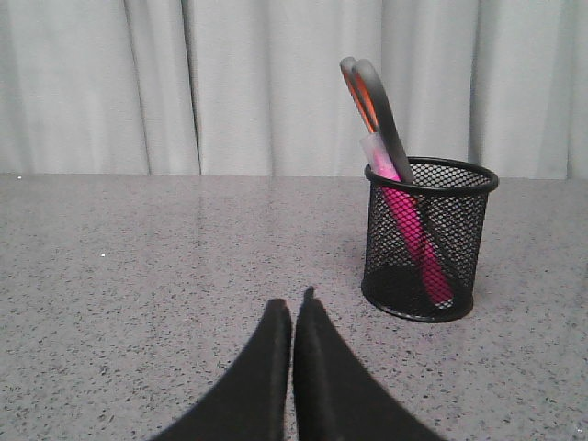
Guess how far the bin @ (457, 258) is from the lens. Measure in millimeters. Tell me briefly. The z-distance from the camera to the bin @ (457, 258) is 299 mm.
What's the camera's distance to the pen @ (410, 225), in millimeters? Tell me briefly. From the viewpoint of this photo, the pen @ (410, 225) is 292 mm away.
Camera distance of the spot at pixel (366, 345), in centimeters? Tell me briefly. Seen from the camera, the spot at pixel (366, 345) lies at a depth of 28.4 cm.
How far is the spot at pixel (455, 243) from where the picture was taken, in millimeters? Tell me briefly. The spot at pixel (455, 243) has a depth from the camera of 294 mm.
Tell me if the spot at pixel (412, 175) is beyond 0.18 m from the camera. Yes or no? yes
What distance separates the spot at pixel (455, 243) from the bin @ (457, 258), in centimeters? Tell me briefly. The 3D distance between the spot at pixel (455, 243) and the bin @ (457, 258) comes to 1.2 cm.
